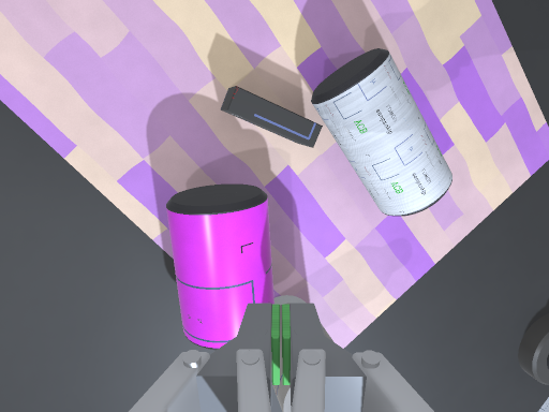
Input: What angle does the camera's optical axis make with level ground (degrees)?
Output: 69
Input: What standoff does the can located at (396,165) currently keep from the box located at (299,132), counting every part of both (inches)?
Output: 0.2
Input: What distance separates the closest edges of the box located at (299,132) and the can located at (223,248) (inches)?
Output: 1.7
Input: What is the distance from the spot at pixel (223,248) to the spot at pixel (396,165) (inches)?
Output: 5.6
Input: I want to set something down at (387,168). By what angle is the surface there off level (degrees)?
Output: 39
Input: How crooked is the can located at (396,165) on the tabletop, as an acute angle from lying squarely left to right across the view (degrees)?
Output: 54
